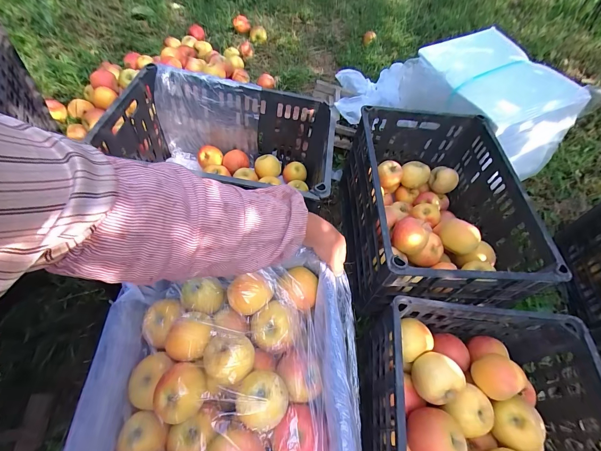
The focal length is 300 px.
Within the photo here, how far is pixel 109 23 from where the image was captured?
1.194m

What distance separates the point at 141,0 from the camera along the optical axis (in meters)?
1.267

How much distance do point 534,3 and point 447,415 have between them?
2.288 meters

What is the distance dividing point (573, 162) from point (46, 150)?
1.376m

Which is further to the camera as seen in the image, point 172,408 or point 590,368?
point 590,368

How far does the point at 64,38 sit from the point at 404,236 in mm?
1403

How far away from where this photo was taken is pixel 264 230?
0.359 m

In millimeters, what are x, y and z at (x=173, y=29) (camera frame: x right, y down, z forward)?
(-569, -876, 1319)

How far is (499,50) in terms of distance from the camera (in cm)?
86.6

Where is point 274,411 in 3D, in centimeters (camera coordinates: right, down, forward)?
(-3.7, 25.9, 41.0)

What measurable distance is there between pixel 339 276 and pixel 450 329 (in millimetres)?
288

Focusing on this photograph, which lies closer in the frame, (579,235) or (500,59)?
(579,235)

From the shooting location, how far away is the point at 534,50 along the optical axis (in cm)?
141.3

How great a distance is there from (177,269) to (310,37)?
1484mm

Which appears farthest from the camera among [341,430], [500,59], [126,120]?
[500,59]

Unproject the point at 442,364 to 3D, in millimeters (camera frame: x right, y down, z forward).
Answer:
(241, 236, 502)

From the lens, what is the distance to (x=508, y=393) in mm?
505

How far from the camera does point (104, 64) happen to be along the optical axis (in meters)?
1.061

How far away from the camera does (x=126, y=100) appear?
0.681m

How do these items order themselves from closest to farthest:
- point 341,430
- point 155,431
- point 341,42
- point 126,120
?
point 341,430, point 155,431, point 126,120, point 341,42

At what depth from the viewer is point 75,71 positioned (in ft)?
3.321

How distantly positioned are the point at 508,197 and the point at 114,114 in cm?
92.8

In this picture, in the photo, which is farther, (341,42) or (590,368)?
(341,42)
